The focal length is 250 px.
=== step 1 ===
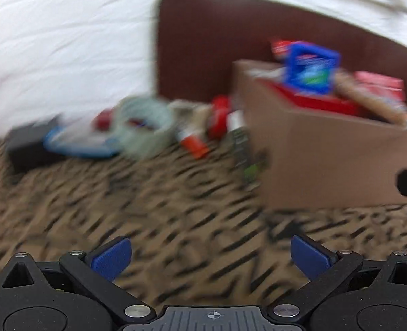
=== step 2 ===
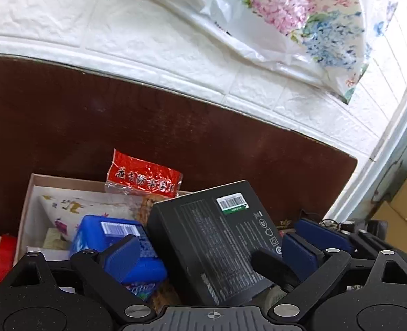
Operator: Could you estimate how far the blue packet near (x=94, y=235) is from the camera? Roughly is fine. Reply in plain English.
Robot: I'd estimate 6 inches.
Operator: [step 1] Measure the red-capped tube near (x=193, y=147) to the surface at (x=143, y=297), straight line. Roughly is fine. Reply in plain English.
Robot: ~9 inches
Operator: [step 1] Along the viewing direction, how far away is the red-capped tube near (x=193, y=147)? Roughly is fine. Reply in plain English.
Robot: It's roughly 14 inches from the lens.
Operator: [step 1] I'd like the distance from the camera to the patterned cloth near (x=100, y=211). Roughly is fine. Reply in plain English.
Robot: It's about 10 inches away.
